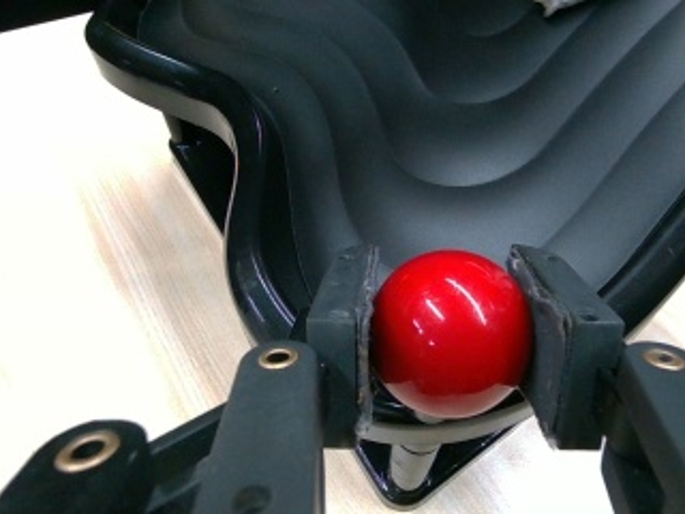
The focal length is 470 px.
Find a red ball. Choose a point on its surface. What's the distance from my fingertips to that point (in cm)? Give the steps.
Where the fingertips would meet: pixel (438, 283), depth: about 11.2 cm
Red ball: pixel (450, 322), depth: about 8.3 cm
Ahead = object depth - fingertip depth = 8.3 - 11.2 = -2.9 cm
Right of the fingertips: about 0.0 cm
Down from the fingertips: about 0.5 cm
Straight-line distance = sqrt(ahead^2 + right^2 + down^2) = sqrt((-2.9)^2 + 0.0^2 + 0.5^2) = 2.9 cm
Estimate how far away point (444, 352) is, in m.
0.082
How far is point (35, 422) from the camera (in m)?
0.208
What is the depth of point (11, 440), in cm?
20.3
